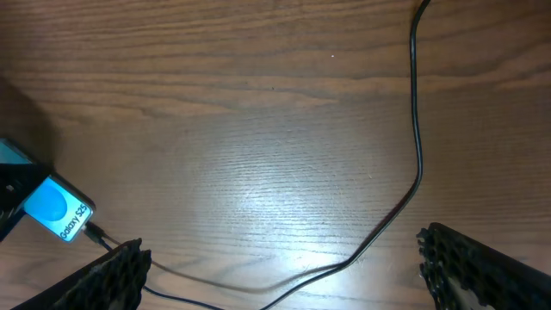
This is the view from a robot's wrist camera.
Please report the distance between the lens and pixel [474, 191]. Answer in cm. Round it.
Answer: 28
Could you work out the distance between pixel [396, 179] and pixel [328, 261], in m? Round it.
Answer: 0.12
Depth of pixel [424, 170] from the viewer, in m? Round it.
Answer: 0.28
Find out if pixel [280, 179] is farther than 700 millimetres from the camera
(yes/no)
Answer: No
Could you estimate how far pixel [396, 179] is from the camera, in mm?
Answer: 288
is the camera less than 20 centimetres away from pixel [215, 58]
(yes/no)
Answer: No
